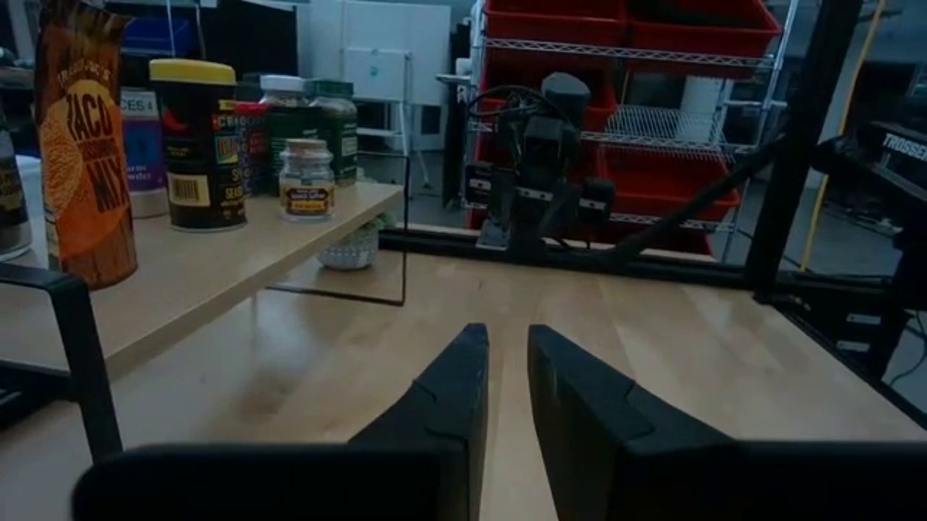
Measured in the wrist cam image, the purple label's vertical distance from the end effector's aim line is 3.4 cm up.
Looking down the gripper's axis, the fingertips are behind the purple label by 23.2 cm.
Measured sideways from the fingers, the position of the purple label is 23.4 cm left.
